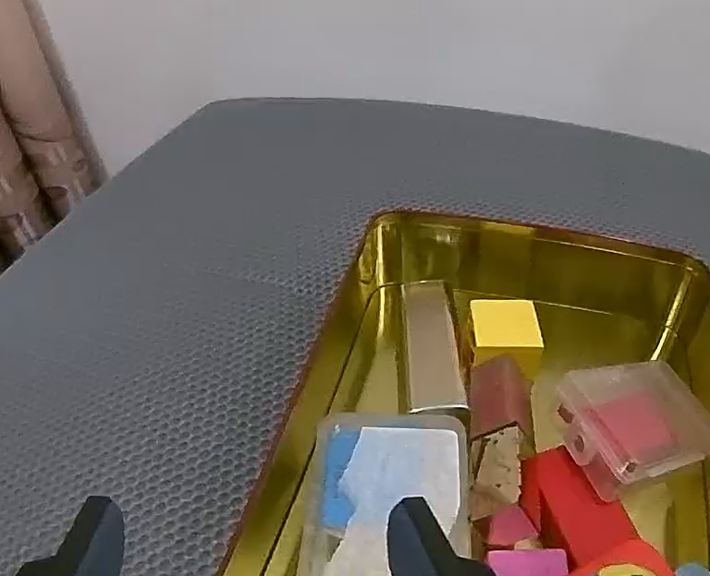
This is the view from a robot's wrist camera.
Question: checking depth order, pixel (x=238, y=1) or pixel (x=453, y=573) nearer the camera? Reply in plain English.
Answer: I'd say pixel (x=453, y=573).

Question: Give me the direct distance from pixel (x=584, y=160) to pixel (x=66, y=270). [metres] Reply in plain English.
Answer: The distance is about 0.461 meters.

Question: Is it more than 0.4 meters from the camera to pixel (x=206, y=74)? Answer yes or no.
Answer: Yes

